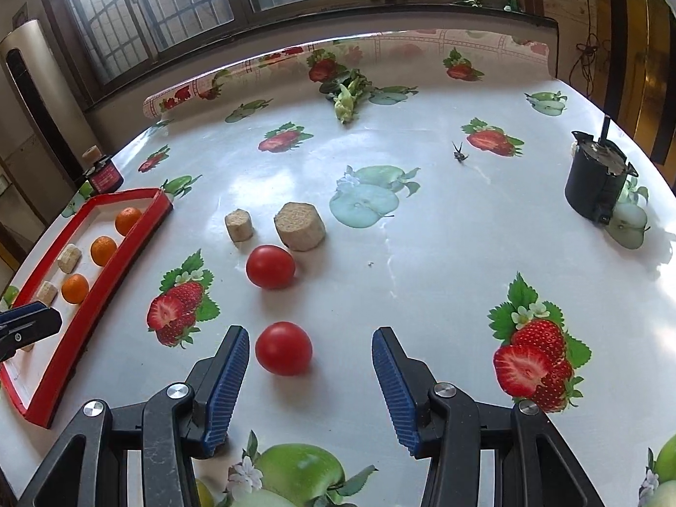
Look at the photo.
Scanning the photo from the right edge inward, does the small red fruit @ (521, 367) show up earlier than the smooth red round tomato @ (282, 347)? yes
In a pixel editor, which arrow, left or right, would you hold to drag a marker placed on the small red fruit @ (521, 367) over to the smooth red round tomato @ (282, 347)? left
